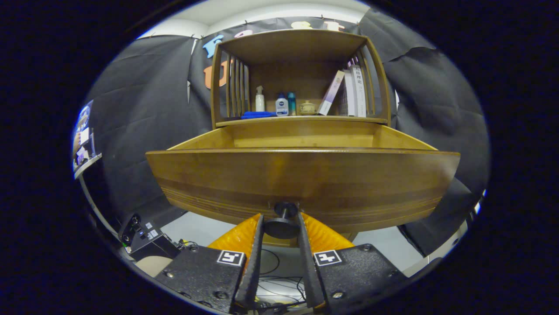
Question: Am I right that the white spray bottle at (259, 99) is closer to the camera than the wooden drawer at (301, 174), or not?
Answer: no

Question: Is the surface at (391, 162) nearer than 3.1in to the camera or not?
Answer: no

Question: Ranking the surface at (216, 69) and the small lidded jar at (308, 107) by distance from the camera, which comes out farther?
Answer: the small lidded jar at (308, 107)

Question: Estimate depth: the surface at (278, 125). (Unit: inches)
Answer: 16.6in

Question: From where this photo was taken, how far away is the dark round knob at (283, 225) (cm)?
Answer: 11.9cm

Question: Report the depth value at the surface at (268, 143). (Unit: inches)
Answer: 18.2in

